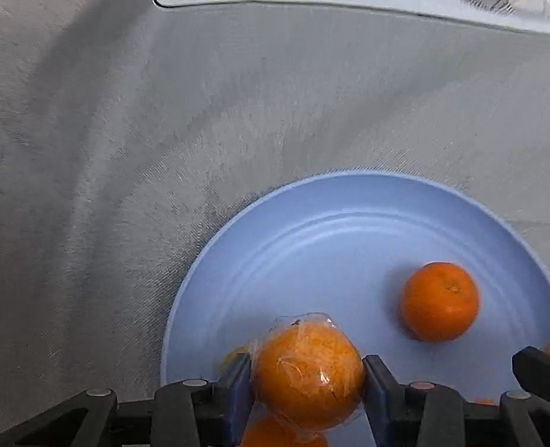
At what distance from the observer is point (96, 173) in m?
0.249

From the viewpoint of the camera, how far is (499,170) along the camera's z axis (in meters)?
0.257

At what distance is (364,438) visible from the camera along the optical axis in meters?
0.177

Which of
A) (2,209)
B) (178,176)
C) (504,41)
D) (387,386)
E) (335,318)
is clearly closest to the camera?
(387,386)

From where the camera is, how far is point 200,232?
0.230m

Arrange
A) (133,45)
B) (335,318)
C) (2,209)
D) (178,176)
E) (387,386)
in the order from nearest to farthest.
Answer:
(387,386), (2,209), (335,318), (178,176), (133,45)

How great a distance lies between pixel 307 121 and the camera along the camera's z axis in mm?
269

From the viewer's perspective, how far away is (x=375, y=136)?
0.264 m

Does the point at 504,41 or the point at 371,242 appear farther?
the point at 504,41

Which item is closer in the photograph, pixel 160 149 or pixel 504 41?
pixel 160 149

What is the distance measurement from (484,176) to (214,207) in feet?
0.545

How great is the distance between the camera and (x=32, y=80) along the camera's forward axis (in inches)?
6.99

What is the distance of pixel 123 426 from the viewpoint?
87mm

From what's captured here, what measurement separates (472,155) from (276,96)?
132 millimetres

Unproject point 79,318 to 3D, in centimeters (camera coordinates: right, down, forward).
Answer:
(-10.2, 4.7, 20.8)

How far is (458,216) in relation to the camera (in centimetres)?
21.7

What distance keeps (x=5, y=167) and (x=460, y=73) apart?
301mm

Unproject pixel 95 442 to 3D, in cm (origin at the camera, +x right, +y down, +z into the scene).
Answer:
(-3.5, 4.1, 7.1)

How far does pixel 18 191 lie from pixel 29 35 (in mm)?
74

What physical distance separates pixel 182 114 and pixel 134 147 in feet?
0.125

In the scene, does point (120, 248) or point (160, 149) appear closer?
point (120, 248)

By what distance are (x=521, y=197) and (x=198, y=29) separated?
26.4cm

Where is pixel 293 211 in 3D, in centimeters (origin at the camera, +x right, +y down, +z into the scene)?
(0.9, -0.6, 21.7)
